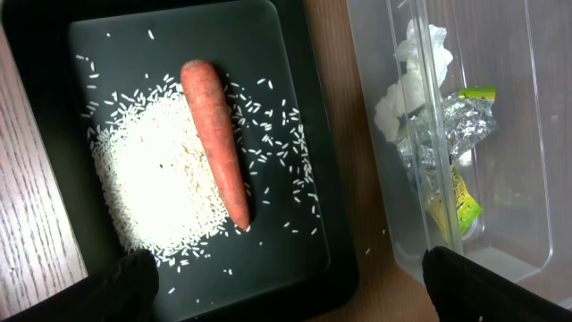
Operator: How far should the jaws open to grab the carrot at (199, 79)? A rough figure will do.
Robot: 1 inch.
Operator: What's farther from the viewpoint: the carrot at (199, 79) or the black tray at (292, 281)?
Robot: The black tray.
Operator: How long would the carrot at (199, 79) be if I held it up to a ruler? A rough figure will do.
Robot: 5 inches.
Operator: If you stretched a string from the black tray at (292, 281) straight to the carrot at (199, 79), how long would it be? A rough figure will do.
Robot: 8 inches.
